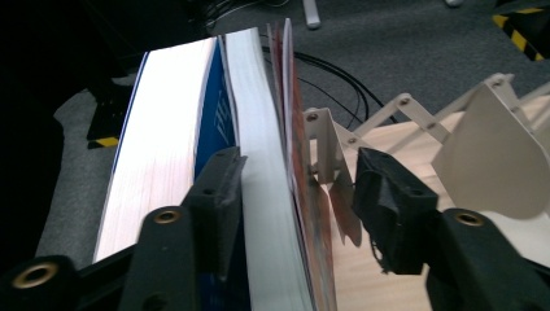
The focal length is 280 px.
Quick one: depth of the spot at (481,191) (inches)?
About 10.1 inches.
is the spot at (91,191) more distant from the lens than the spot at (510,78)
Yes.
Is the spot at (131,51) nearer to the camera than the spot at (494,80), or the other way round?
The spot at (494,80).
What's the camera's distance to the spot at (385,144) (inches)?
About 15.0 inches.
Compute the depth of the spot at (459,104) in camera coordinates. Answer in inches.
About 9.8 inches.
Could you tell me how far apart the spot at (459,104) and the spot at (481,191) really are (inches)?
About 3.3 inches.
